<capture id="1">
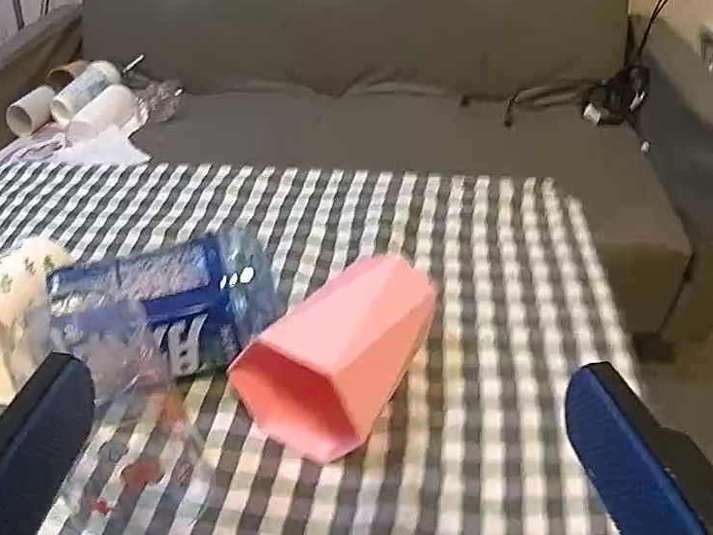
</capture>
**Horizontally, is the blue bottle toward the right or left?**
left

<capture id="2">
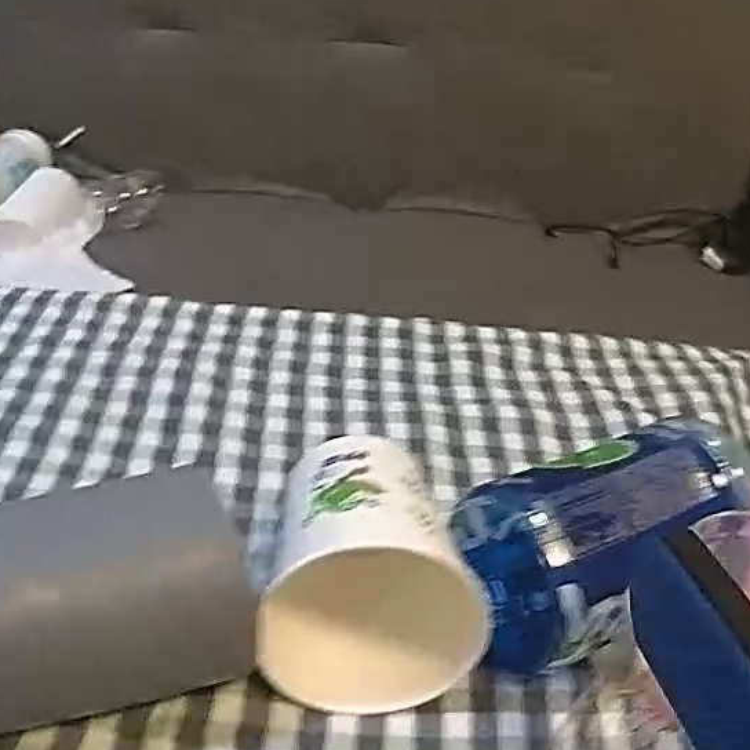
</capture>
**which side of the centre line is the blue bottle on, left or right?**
right

